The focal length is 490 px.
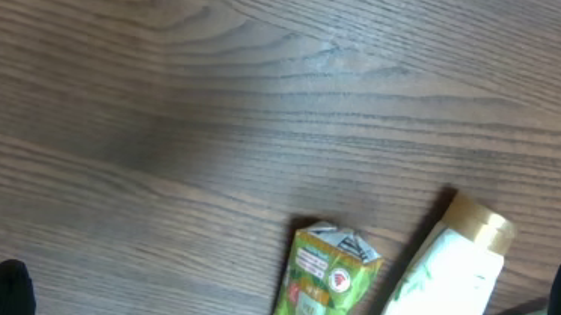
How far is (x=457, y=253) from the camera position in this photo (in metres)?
0.345

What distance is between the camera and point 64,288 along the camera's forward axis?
0.357 metres

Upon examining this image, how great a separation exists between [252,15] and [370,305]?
23.6cm

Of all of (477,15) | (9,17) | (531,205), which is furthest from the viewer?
(531,205)

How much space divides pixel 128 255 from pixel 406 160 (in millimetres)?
213

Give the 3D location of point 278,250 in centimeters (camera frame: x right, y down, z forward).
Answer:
(-0.2, 6.8, 36.9)

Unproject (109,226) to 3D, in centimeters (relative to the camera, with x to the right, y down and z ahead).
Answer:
(-12.1, 4.8, 35.1)

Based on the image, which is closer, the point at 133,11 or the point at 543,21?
the point at 133,11

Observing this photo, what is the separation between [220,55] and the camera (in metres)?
0.333

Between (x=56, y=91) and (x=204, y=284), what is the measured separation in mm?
172

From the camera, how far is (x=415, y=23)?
0.343 meters

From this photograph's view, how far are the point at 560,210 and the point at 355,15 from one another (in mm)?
225

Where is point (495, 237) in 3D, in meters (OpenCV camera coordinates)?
(0.148, 0.055, 0.342)

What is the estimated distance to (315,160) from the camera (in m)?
0.357

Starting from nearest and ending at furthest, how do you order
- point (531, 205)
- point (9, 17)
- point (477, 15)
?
point (9, 17) < point (477, 15) < point (531, 205)

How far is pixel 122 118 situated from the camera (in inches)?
13.21

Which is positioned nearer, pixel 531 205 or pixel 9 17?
pixel 9 17

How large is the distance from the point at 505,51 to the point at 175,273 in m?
0.292

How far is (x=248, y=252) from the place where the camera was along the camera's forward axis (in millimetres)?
367

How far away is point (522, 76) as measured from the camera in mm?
360

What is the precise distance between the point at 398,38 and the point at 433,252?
6.10 inches

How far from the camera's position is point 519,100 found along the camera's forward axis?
14.34 inches
